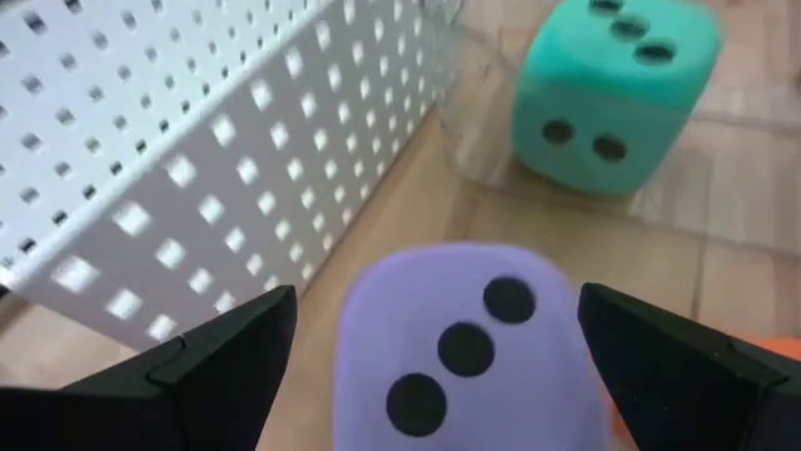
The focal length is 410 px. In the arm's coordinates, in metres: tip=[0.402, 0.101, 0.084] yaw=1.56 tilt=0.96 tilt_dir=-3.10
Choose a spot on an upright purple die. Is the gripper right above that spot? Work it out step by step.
Upright purple die: pixel (463, 345)
Going straight down, the gripper lands at: (442, 329)
Error right in the picture ≈ 0.006 m
Error up in the picture ≈ -0.005 m
Picture right, in the arm's axes = (cos(yaw), sin(yaw)) = (cos(1.56), sin(1.56)) = (0.011, 1.000)
Picture up, in the arm's axes = (-sin(yaw), cos(yaw)) = (-1.000, 0.011)
Move = error right · picture right + error up · picture up = 0.006 · (0.011, 1.000) + (-0.005) · (-1.000, 0.011) = (0.005, 0.006) m
Goal = tip + move = (0.402, 0.101) + (0.005, 0.006) = (0.407, 0.107) m
Length of the move = √(0.005² + 0.006²) = 0.008 m
Lined up (within 0.02 m)? 0.008 < 0.02, so yes
